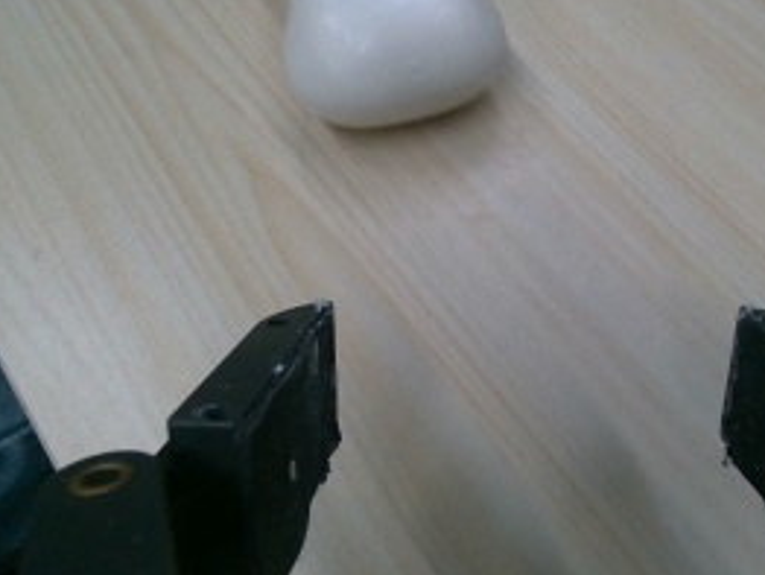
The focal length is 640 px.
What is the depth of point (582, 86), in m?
0.17
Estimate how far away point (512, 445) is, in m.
0.13
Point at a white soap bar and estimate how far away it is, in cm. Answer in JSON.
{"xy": [395, 27], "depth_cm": 13.4}
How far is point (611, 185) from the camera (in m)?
0.15
